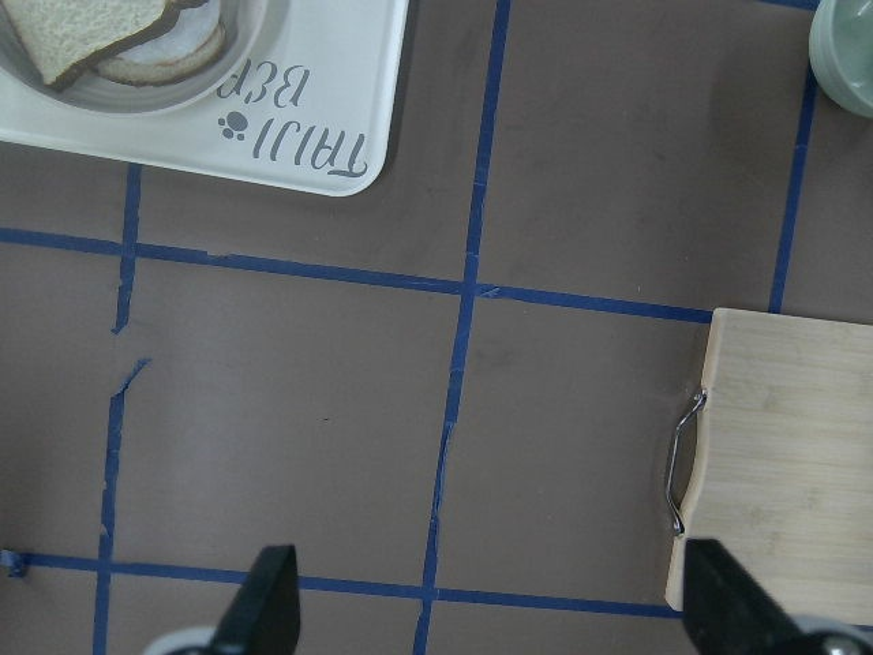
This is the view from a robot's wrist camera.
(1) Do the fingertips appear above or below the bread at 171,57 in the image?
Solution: below
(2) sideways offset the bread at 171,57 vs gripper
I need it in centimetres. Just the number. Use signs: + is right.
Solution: -19.3
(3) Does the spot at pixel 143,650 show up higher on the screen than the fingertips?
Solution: no
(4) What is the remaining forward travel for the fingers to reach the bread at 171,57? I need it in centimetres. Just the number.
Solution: 29.0
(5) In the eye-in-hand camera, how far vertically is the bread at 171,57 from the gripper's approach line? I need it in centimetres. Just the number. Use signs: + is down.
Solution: -20.8
